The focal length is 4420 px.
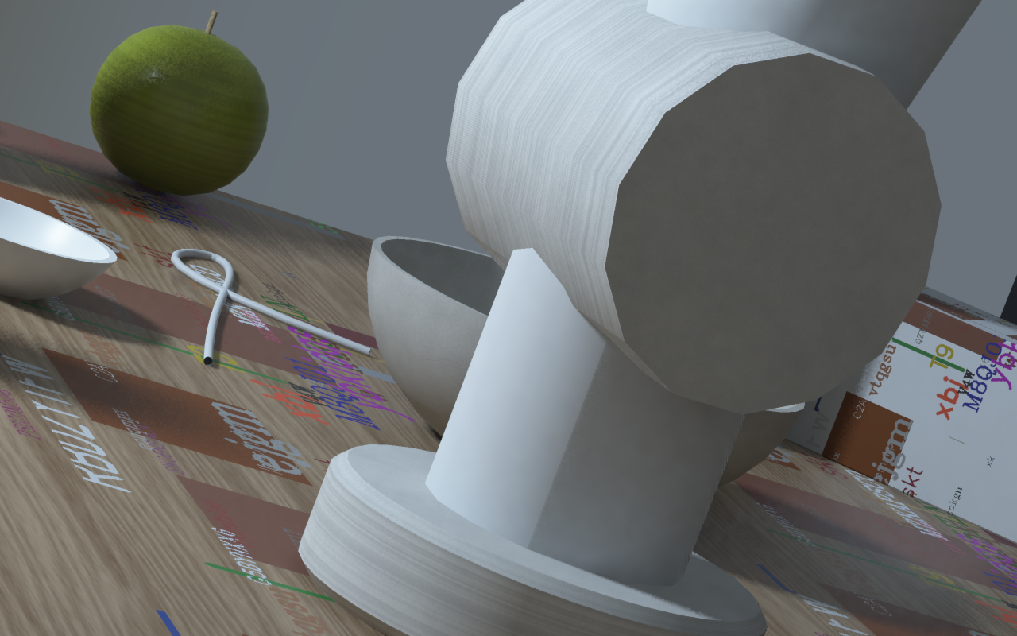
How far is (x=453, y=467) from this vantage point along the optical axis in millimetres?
1287

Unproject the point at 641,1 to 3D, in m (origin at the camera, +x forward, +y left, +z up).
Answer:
(1.288, -0.039, 0.092)

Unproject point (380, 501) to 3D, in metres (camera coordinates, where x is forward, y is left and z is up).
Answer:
(1.267, 0.037, -0.053)

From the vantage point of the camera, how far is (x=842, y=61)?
1248 mm

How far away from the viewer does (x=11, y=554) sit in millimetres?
1192

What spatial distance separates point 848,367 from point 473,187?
0.419ft

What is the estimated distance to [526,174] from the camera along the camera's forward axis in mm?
1272

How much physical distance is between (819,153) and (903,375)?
1.995 ft

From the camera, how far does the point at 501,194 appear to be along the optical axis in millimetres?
1287

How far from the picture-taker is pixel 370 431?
1546 mm

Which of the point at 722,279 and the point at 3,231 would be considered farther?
the point at 3,231

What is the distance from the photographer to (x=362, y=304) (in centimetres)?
180.1

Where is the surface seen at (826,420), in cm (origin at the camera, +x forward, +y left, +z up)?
(185.4, -13.4, -4.3)

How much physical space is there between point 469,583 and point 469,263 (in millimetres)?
414

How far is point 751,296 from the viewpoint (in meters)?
1.25

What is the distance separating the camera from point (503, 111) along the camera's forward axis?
50.73 inches

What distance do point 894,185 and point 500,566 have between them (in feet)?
0.51

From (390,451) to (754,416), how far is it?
0.23 metres
